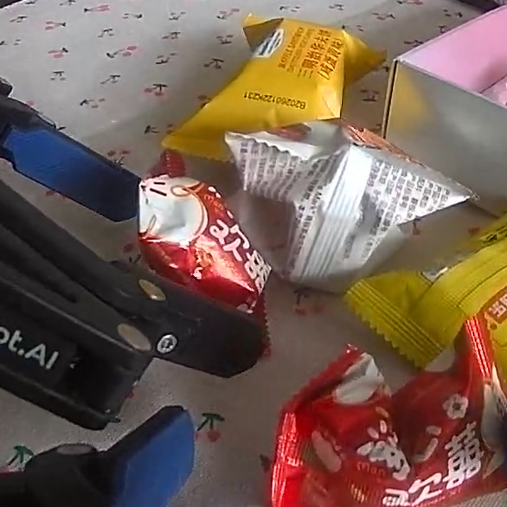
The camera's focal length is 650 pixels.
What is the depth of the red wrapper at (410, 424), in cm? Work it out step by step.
Physical span: about 5.5 cm
Edge pixels: (274, 457), (506, 401)
Apparent span = sqrt((506 - 274)^2 + (457 - 401)^2) = 239 px
Depth = focal length * physical span / apparent span = 650 * 5.5 / 239 = 15.0 cm
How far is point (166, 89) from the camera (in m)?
0.31
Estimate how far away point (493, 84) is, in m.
0.34
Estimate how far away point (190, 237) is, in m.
0.18
